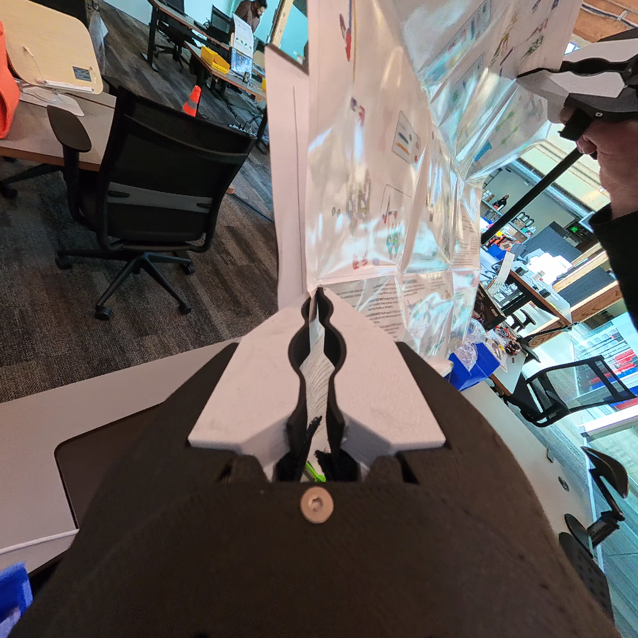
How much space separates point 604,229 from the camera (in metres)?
0.34

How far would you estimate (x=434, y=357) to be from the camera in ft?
1.02

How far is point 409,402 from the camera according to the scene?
7.3 cm

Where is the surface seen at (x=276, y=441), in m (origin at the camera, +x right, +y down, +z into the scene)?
(-0.011, 0.031, 0.068)

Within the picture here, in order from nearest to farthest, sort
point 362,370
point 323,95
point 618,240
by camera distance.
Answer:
point 362,370
point 323,95
point 618,240

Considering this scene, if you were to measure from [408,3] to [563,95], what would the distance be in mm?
268

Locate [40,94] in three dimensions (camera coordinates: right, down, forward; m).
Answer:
(-1.178, -0.950, 1.133)

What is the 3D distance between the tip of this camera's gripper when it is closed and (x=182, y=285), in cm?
185.3

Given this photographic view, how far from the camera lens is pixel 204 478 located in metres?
0.06

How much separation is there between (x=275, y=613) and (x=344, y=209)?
0.15 m

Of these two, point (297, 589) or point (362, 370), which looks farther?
point (362, 370)

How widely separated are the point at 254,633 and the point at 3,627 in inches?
13.14

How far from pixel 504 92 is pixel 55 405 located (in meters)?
0.61

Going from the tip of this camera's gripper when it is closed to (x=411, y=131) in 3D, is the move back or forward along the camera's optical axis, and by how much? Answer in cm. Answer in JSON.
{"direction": "forward", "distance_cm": 3.3}

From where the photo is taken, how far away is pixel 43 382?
1079 mm

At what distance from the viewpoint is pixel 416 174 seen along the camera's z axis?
0.670 ft

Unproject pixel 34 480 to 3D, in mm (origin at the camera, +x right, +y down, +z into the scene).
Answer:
(-266, 151, 251)

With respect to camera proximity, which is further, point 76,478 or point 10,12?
point 10,12

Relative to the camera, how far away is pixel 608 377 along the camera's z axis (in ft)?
6.85

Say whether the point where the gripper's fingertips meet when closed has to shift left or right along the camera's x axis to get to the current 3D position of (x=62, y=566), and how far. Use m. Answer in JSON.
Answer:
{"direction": "left", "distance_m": 0.044}

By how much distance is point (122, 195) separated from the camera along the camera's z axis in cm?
102.1

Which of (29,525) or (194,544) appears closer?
(194,544)

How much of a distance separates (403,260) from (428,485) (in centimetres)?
18.4

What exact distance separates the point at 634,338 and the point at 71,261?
7.99 m

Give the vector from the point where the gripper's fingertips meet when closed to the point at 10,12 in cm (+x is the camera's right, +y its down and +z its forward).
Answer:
(-104.2, -102.0, 75.3)

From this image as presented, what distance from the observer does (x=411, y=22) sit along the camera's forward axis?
0.505 ft

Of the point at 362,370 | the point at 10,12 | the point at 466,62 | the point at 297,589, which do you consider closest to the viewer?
the point at 297,589
